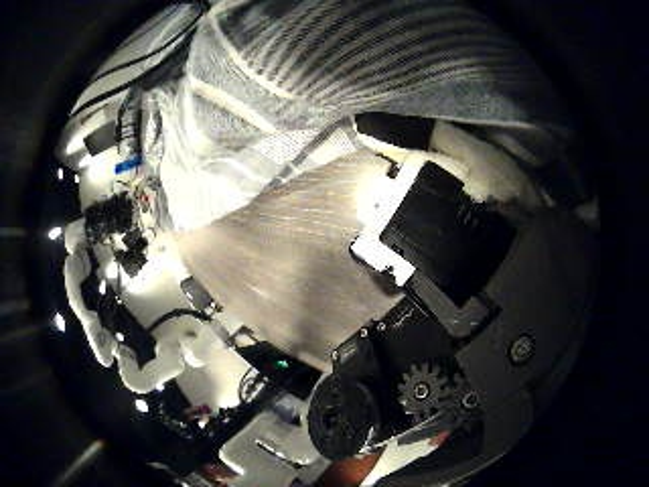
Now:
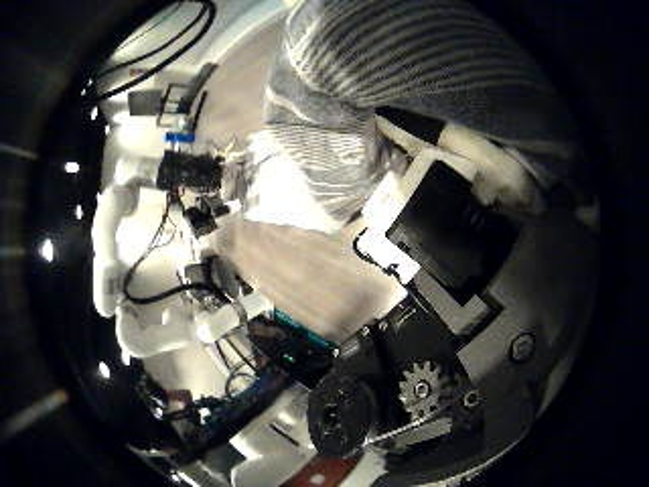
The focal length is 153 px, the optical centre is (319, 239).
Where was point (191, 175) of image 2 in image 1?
[106, 224]
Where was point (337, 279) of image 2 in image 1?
[270, 308]
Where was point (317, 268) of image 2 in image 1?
[247, 294]
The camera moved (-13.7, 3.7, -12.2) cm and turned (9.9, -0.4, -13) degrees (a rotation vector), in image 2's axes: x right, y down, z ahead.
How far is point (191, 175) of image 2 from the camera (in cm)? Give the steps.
In image 1: (106, 224)
Lens distortion: too large to triangulate
Depth by eye: about 27.7 cm
